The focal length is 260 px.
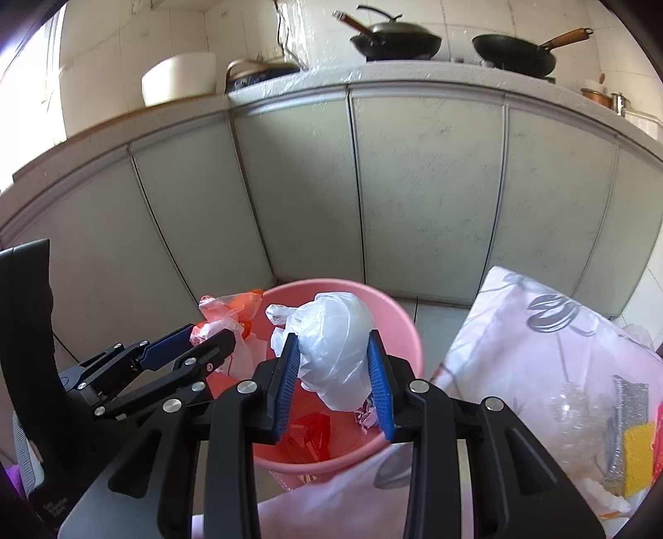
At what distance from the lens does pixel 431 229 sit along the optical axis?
0.688 m

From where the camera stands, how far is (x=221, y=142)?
0.646 meters

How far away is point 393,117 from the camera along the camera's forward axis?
20.92 inches

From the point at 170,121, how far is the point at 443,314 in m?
1.015

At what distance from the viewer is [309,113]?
0.589 meters

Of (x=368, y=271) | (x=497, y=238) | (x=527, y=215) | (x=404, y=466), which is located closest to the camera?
(x=404, y=466)

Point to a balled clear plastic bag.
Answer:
(336, 344)

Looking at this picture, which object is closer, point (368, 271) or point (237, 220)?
point (237, 220)

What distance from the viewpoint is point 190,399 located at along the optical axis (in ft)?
0.233

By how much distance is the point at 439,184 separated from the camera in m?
0.601

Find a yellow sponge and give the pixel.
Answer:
(638,456)

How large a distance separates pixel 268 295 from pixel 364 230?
1.698 feet

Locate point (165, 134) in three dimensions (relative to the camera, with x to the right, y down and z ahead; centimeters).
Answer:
(-40.5, -33.7, 45.5)

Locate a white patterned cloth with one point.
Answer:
[518,332]

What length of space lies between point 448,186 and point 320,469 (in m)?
0.660

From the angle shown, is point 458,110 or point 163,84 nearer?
point 458,110

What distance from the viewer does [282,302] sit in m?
0.317

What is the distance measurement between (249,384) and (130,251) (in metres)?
0.558

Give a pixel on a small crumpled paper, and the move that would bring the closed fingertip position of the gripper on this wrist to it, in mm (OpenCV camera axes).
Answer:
[367, 415], offset (52, 176, 211)

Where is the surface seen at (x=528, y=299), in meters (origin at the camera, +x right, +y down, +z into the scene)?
(0.233, 0.031, 0.235)

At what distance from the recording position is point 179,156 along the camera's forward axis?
515mm
